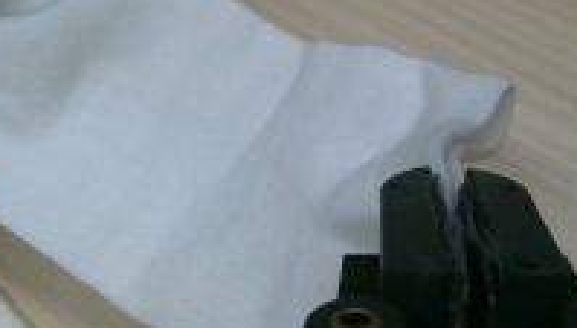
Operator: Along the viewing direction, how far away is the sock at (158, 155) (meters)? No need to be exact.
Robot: The camera is 0.16 m from the sock at (158, 155).
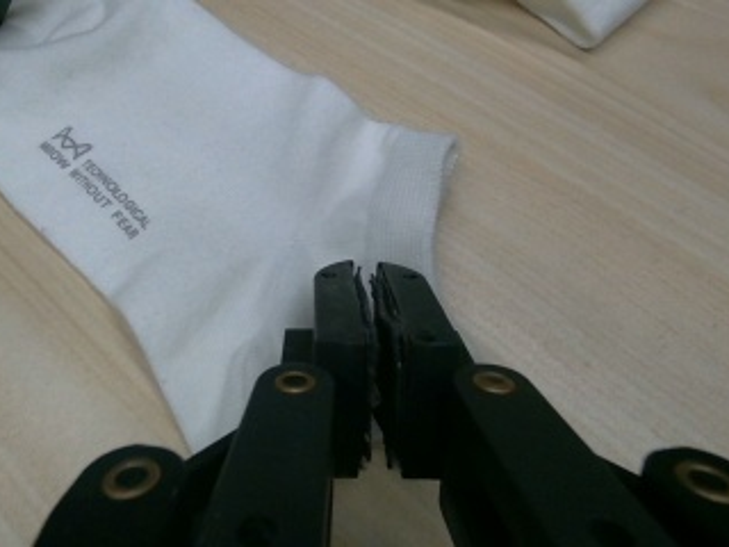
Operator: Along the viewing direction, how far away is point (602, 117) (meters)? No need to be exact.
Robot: The camera is 0.14 m from point (602, 117).
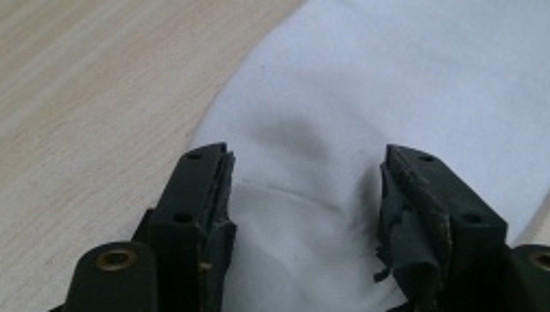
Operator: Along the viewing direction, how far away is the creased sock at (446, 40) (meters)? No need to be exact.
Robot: The camera is 0.14 m from the creased sock at (446, 40).
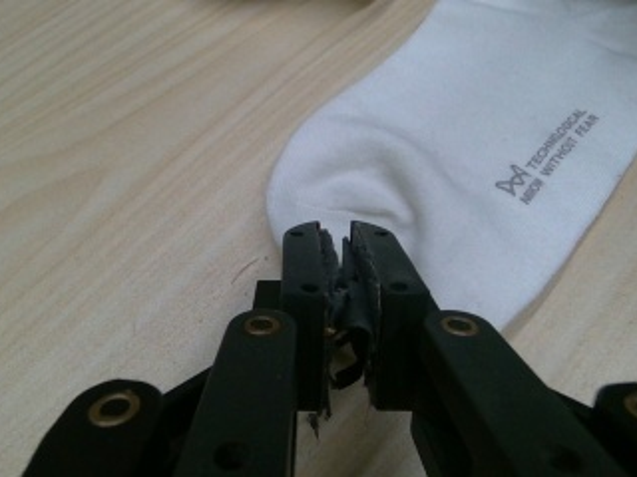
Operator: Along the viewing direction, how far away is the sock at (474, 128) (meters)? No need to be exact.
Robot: The camera is 0.12 m from the sock at (474, 128).
